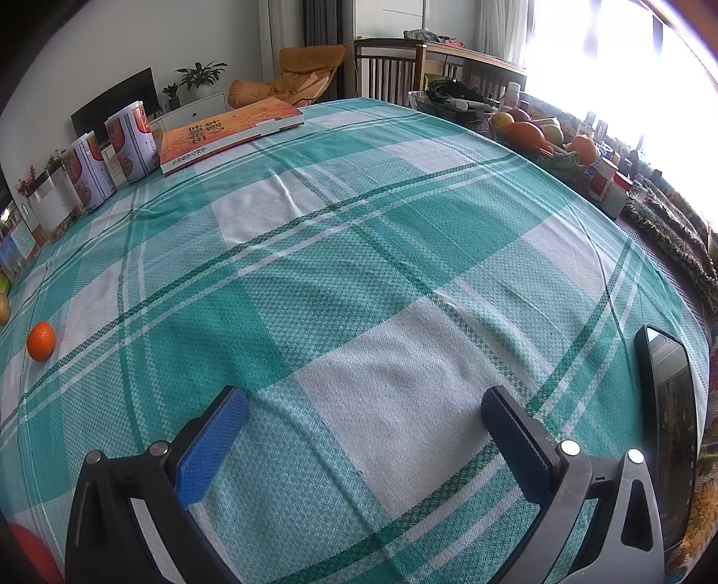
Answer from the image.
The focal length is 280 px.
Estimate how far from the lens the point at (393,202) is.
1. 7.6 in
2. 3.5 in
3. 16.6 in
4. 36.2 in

1.

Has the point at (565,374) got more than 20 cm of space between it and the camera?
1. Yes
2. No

2.

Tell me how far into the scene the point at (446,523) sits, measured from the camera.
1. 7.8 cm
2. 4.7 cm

1.

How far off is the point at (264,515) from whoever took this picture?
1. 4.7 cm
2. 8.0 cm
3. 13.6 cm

2.

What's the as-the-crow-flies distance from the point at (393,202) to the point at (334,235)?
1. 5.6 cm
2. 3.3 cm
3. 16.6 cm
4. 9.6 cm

1.

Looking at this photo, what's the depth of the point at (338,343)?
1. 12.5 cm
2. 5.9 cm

1.

